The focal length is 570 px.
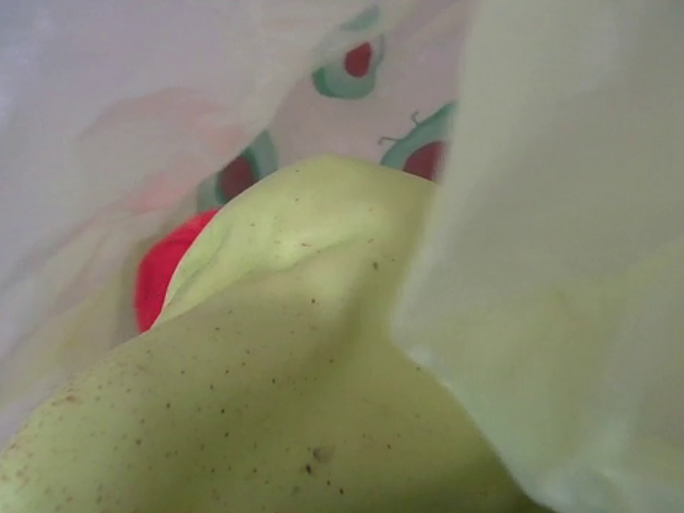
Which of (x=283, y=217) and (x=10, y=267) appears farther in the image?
(x=10, y=267)

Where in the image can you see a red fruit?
(165, 279)

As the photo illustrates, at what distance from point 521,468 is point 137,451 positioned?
0.049 m

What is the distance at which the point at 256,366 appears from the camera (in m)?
0.071

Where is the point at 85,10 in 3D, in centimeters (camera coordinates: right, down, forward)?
(-15.3, -14.6, 33.1)

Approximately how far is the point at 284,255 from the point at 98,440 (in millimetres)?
37

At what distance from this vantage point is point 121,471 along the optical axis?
0.062 meters

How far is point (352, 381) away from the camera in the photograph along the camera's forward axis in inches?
2.95

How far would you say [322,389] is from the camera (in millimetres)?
73

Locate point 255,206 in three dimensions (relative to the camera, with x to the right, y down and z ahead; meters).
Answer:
(-0.015, -0.009, 0.097)

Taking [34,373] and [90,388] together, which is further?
[34,373]

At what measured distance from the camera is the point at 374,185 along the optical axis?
0.298ft

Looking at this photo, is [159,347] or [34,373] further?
[34,373]

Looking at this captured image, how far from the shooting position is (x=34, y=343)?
27.1 cm

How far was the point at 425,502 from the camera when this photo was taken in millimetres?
69

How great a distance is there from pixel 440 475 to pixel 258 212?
1.95 inches

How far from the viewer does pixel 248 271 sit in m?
0.090

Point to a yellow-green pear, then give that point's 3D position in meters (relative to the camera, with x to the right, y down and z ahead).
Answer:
[304, 432], at (-0.004, 0.021, 0.069)

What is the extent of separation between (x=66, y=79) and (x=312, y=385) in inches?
12.61
